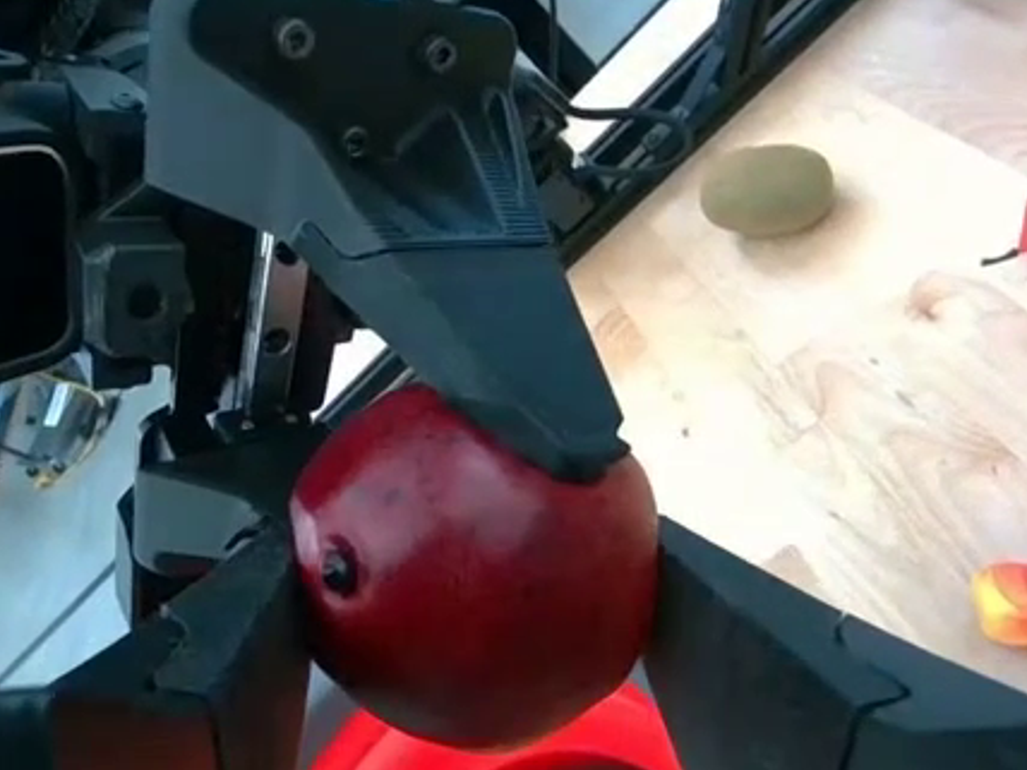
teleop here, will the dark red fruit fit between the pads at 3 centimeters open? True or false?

false

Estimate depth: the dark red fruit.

8.2 centimeters

